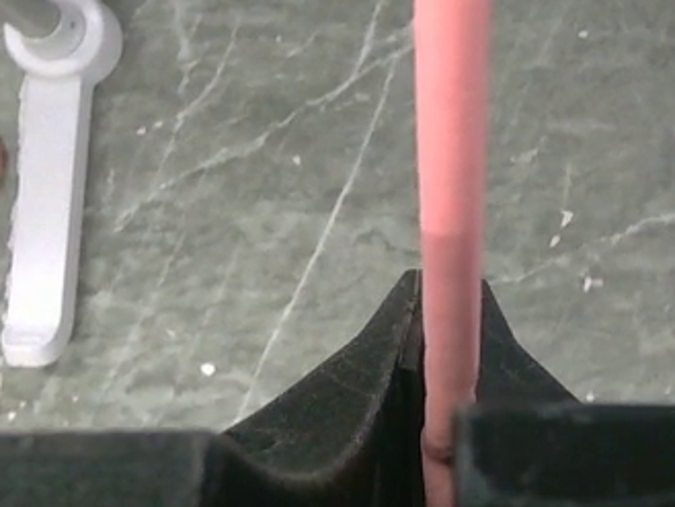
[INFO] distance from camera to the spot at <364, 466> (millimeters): 68
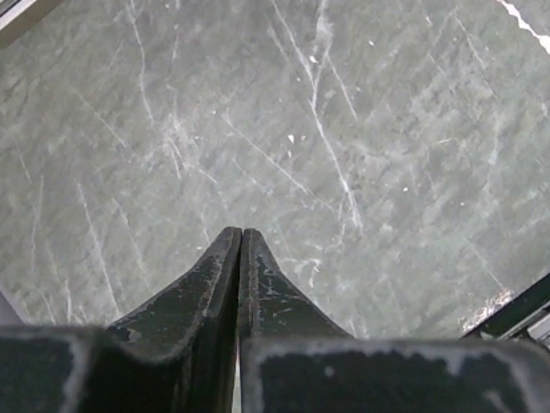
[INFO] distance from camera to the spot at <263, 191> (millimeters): 446
